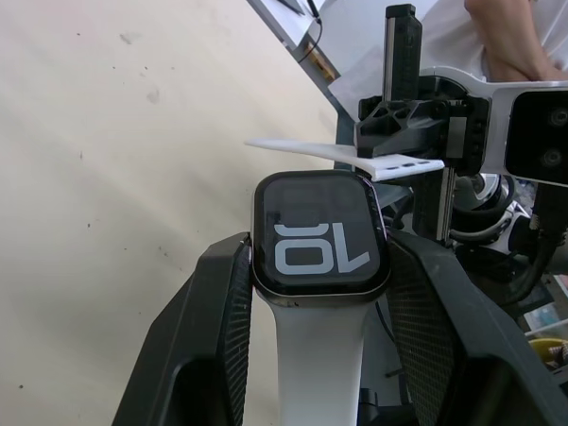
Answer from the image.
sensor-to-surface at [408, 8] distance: 16 cm
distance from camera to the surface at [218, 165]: 28 cm
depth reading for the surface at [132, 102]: 24 cm
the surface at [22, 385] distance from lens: 12 cm
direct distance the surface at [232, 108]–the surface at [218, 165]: 9 cm
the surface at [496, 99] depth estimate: 16 cm
